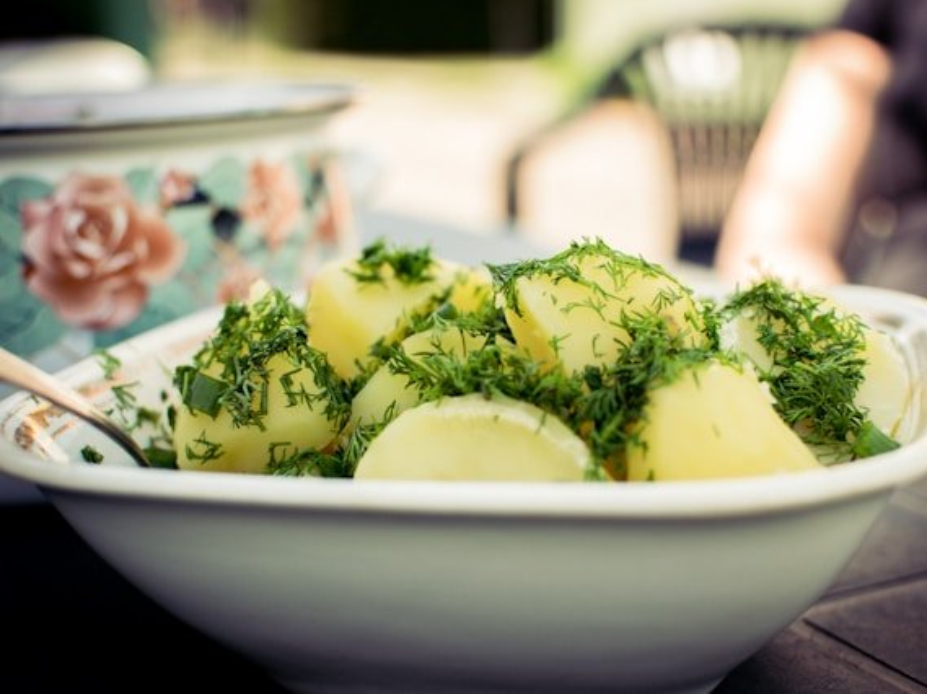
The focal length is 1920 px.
[request] Estimate how far from the lens the peeled potato at x=476, y=443 is.
[reply] It's roughly 45 cm from the lens.
